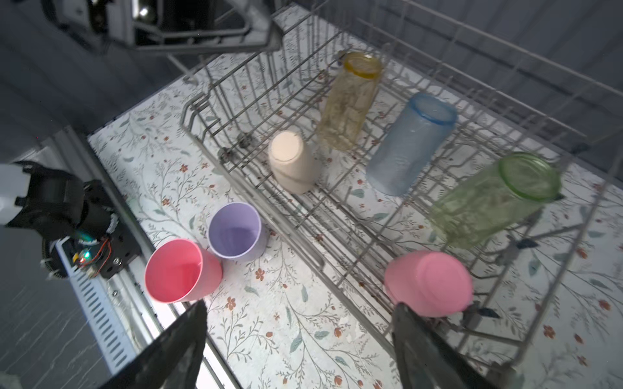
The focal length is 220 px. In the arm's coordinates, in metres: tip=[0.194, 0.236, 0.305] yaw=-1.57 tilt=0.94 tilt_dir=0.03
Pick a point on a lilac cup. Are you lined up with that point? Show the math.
Lilac cup: at (237, 230)
Where the gripper would land if lowered vertically: (309, 313)
Gap right in the image ≈ -0.126 m
Gap up in the image ≈ 0.121 m
Image right, in the arm's axes = (cos(yaw), sin(yaw)) = (cos(-1.57), sin(-1.57)) = (0.001, -1.000)
Image up, in the arm's axes = (-sin(yaw), cos(yaw)) = (1.000, 0.001)
Move = gap right × image right + gap up × image up = -0.126 × (0.001, -1.000) + 0.121 × (1.000, 0.001) = (0.121, 0.126) m
Goal = tip + move = (0.194, 0.236) + (0.121, 0.126) = (0.315, 0.362) m
Length of the move = √(0.121² + 0.126²) = 0.175 m
Lined up (within 0.02 m)? 0.175 ≥ 0.02, so no
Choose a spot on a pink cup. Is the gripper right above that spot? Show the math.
Pink cup: at (427, 277)
Where the gripper would land if lowered vertically: (309, 313)
Gap right in the image ≈ 0.131 m
Gap up in the image ≈ 0.033 m
Image right, in the arm's axes = (cos(yaw), sin(yaw)) = (cos(-1.57), sin(-1.57)) = (0.001, -1.000)
Image up, in the arm's axes = (-sin(yaw), cos(yaw)) = (1.000, 0.001)
Move = gap right × image right + gap up × image up = 0.131 × (0.001, -1.000) + 0.033 × (1.000, 0.001) = (0.033, -0.131) m
Goal = tip + move = (0.194, 0.236) + (0.033, -0.131) = (0.227, 0.105) m
Length of the move = √(0.033² + (-0.131)²) = 0.135 m
Lined up (within 0.02 m)? 0.135 ≥ 0.02, so no
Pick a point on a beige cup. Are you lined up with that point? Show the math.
Beige cup: at (290, 158)
Where the gripper would land if lowered vertically: (309, 313)
Gap right in the image ≈ -0.023 m
Gap up in the image ≈ 0.179 m
Image right, in the arm's axes = (cos(yaw), sin(yaw)) = (cos(-1.57), sin(-1.57)) = (0.001, -1.000)
Image up, in the arm's axes = (-sin(yaw), cos(yaw)) = (1.000, 0.001)
Move = gap right × image right + gap up × image up = -0.023 × (0.001, -1.000) + 0.179 × (1.000, 0.001) = (0.179, 0.023) m
Goal = tip + move = (0.194, 0.236) + (0.179, 0.023) = (0.373, 0.259) m
Length of the move = √(0.179² + 0.023²) = 0.180 m
Lined up (within 0.02 m)? 0.180 ≥ 0.02, so no
